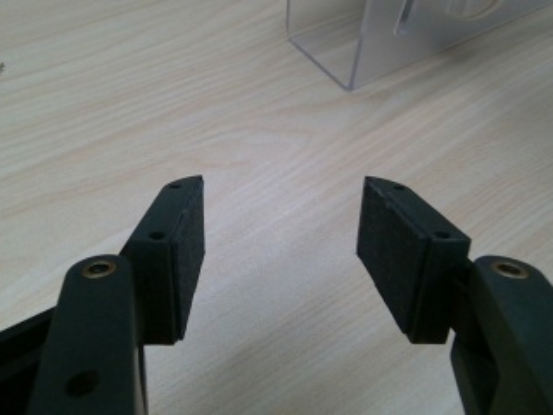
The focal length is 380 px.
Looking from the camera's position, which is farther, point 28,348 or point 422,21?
point 422,21

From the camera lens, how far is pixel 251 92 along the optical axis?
217mm

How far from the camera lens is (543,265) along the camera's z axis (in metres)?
0.160

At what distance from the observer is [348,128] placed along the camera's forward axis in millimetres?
202

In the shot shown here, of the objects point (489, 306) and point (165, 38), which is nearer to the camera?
point (489, 306)

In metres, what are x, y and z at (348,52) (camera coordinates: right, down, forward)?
(0.044, -0.096, 0.236)

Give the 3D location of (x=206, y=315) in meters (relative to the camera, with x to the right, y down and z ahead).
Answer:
(-0.027, 0.042, 0.144)

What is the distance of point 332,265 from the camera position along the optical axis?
15.7 cm

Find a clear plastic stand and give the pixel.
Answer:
(377, 38)

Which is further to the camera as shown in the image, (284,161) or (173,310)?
(284,161)

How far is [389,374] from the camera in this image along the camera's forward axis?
0.134 metres

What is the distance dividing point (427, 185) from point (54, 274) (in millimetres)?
172

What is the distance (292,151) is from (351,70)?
5.8cm

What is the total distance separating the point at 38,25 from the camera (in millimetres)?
254

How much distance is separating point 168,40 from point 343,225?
0.173 meters

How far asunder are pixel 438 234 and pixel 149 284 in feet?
0.199

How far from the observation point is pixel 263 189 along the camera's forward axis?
0.178 metres

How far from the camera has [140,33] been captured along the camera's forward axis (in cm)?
24.9
